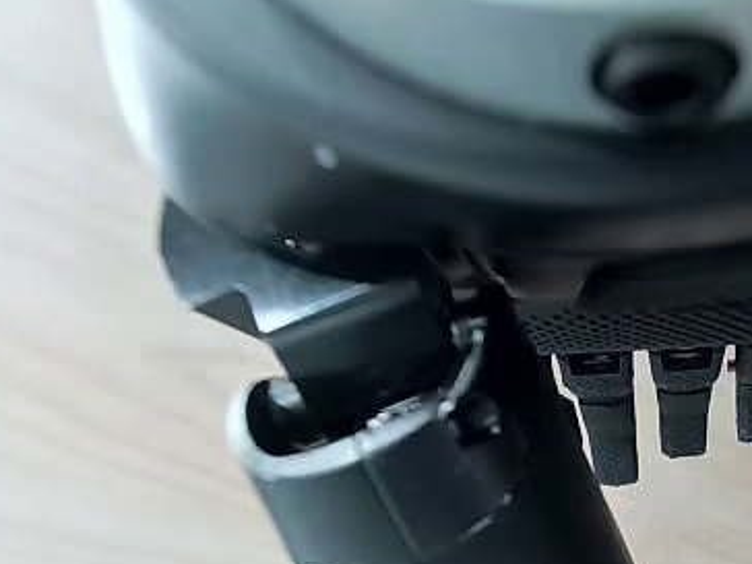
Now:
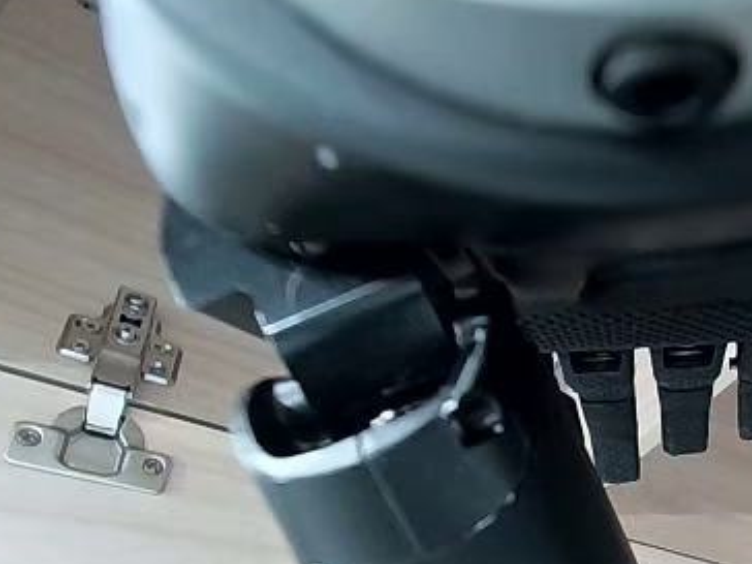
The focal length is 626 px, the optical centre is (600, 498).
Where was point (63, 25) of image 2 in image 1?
out of view
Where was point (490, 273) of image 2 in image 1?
on the gripper
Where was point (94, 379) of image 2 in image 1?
out of view
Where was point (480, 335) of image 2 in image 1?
on the gripper
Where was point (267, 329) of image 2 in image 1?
on the gripper
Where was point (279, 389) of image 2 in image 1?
on the gripper
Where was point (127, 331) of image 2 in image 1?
out of view
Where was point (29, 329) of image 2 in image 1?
out of view
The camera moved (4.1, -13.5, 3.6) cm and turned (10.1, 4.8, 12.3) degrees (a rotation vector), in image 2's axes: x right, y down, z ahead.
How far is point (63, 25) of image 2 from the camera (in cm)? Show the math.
Match in image 1: out of view, so can't triangulate
Depth by eye ≈ 35.9 cm
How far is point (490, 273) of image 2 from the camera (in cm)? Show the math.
Match in image 1: it moves with the camera, so can't triangulate
Depth by eye ≈ 6.2 cm
